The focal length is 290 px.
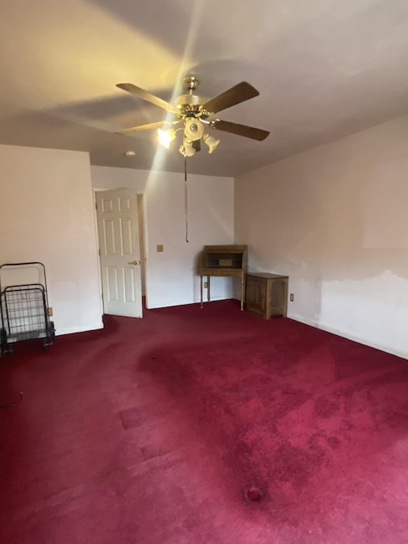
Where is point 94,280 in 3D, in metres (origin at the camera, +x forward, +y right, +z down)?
(4.18, -1.58, 0.13)

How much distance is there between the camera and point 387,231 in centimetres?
322

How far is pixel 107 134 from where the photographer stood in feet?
10.5

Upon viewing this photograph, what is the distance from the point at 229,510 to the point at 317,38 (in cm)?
264

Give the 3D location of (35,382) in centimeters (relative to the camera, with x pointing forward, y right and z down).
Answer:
(276, -161, 106)

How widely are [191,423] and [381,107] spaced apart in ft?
10.5

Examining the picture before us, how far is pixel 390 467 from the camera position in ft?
5.72

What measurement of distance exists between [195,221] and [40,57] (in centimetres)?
386

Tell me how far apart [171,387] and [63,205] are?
2771 millimetres

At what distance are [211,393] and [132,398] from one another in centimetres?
68

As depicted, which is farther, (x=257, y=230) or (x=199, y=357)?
(x=257, y=230)

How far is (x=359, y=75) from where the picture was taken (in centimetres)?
215

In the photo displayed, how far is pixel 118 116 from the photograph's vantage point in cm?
273

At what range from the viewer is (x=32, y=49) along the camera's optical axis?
5.81ft

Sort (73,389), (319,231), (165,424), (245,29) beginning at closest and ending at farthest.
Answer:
(245,29) → (165,424) → (73,389) → (319,231)

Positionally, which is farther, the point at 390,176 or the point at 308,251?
the point at 308,251

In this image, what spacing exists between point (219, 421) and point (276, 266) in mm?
3195

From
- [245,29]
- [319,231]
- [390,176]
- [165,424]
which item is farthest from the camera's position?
[319,231]

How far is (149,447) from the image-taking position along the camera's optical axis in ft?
6.29

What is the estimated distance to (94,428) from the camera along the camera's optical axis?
2118mm

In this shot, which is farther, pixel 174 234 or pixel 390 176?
pixel 174 234

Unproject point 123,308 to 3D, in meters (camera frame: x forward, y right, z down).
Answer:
(4.81, -1.33, 0.62)

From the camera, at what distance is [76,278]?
407 centimetres
